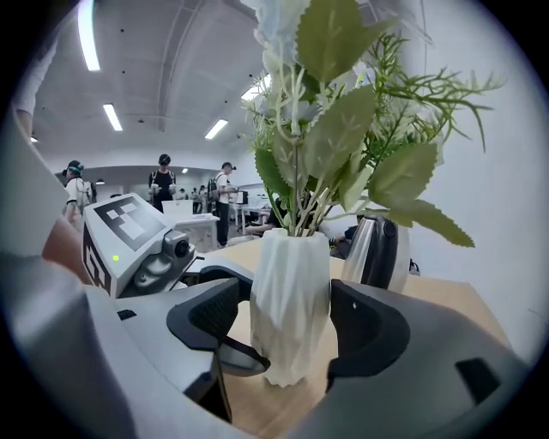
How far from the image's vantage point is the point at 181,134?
321.0 centimetres

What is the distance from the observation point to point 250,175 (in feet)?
13.118

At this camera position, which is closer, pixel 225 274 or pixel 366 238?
pixel 225 274

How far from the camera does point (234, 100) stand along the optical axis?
2.250 metres

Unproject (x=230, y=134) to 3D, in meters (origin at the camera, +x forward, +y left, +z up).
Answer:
(3.547, 1.599, 2.686)

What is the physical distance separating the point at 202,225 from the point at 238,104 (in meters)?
2.896

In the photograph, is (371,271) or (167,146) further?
(167,146)

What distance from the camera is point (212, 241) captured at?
1.464 meters

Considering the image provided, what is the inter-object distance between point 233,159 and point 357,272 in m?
5.371

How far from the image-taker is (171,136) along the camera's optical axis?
304.0cm

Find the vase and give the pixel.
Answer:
(291, 304)

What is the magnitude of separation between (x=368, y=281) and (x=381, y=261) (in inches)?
1.74

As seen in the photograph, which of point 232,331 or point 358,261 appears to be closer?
point 232,331

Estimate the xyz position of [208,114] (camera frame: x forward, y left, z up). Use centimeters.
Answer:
(265.1, 191.8, 278.7)

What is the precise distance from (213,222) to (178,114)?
367.9 centimetres

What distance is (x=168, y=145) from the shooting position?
3088 millimetres

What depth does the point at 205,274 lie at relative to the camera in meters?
0.136

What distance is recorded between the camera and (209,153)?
4.031m
